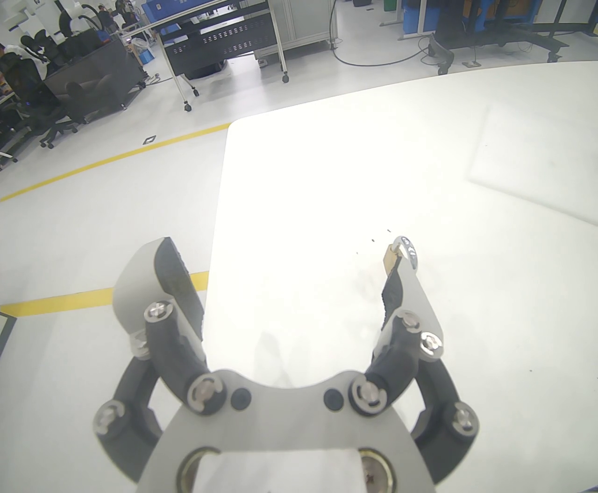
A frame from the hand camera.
Farther one, the spot at pixel (433, 26) or the spot at pixel (429, 146)?
1. the spot at pixel (429, 146)
2. the spot at pixel (433, 26)
2
Let me know the depth of the spot at pixel (53, 197).
1. 1.84 metres
2. 0.91 metres
1
How far into the scene is the spot at pixel (145, 431), counting from the camera?
1. 0.06 metres
2. 0.09 metres
1
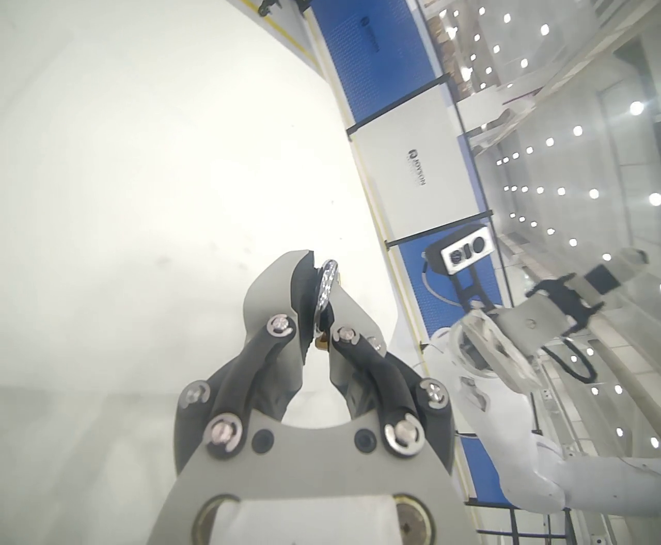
Farther one, the spot at pixel (357, 331) or the spot at pixel (349, 114)?
1. the spot at pixel (357, 331)
2. the spot at pixel (349, 114)
2
Let me know the depth of the spot at pixel (395, 189).
1. 2.88 metres
2. 0.31 metres
3. 0.66 metres
4. 1.37 metres
1
How far into the scene is the spot at pixel (461, 214), counting from the camera?
1. 2.64 metres
2. 5.34 metres
1
